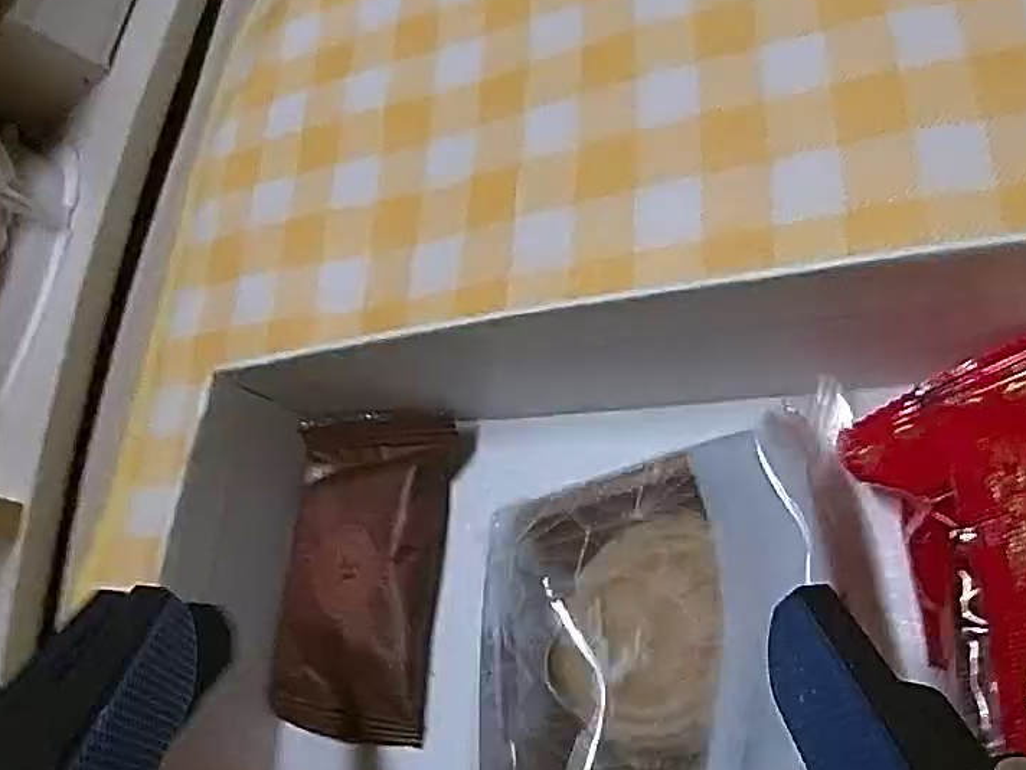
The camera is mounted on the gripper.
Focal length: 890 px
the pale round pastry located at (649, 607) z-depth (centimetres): 16.1
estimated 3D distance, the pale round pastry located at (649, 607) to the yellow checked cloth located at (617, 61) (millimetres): 168
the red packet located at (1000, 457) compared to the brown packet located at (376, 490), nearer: red packet
